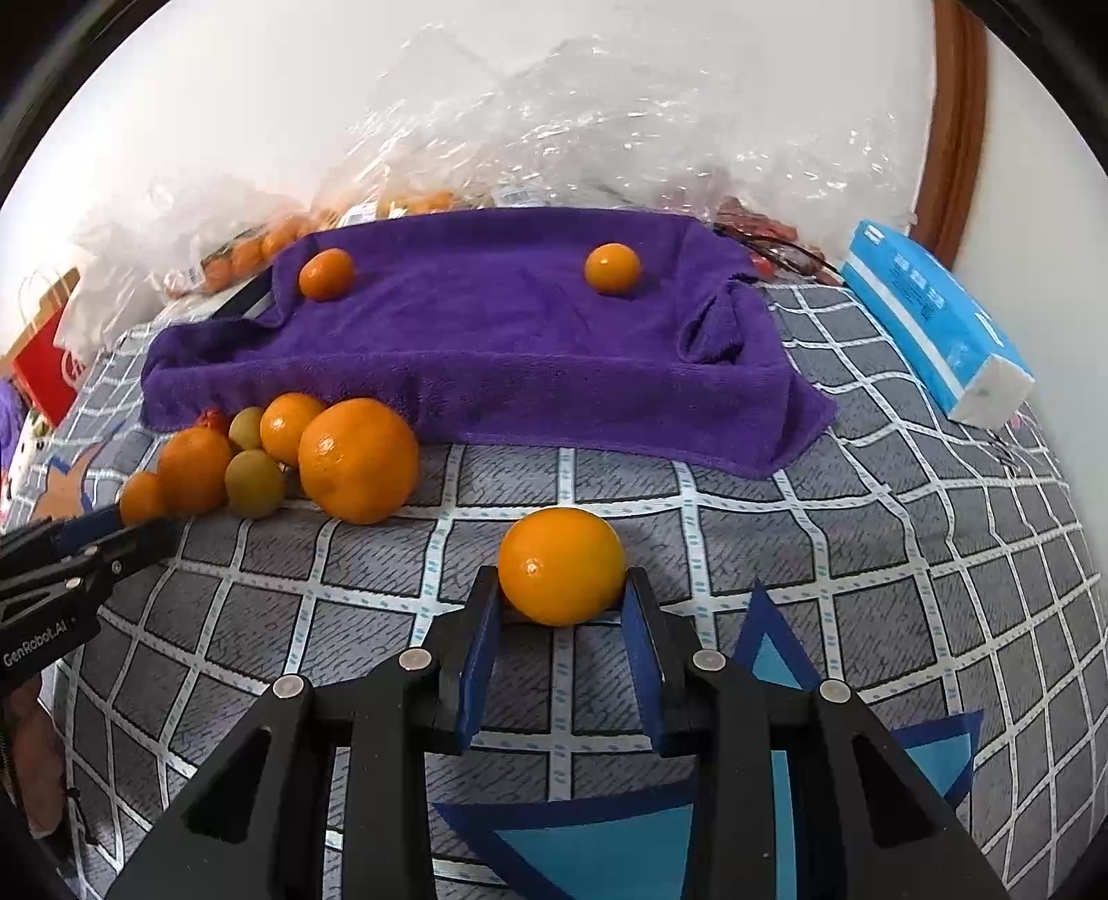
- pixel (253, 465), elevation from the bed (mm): 20
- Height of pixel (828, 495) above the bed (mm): 0
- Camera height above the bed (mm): 117
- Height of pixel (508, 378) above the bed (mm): 28
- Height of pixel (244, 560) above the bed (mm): 0
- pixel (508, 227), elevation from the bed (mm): 21
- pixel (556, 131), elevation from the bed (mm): 91
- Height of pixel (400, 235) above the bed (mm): 23
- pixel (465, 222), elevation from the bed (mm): 26
